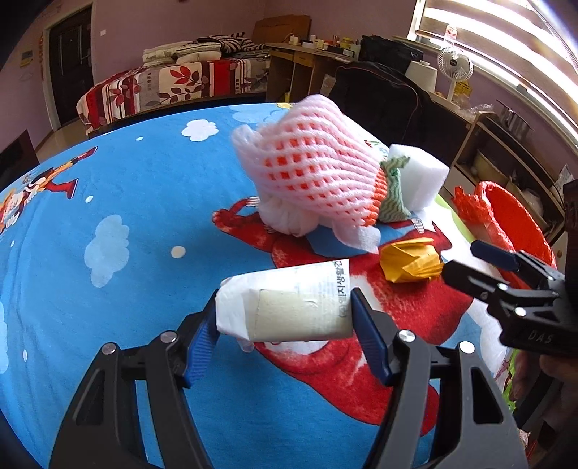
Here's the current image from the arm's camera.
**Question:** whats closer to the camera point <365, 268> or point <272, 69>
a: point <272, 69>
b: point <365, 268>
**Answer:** b

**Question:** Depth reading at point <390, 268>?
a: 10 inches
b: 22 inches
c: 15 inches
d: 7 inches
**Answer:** d

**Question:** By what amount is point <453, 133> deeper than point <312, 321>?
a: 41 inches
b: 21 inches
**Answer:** b

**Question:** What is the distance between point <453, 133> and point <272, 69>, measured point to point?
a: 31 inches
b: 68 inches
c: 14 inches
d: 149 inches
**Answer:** b

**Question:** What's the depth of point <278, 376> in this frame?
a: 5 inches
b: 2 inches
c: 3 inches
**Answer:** a

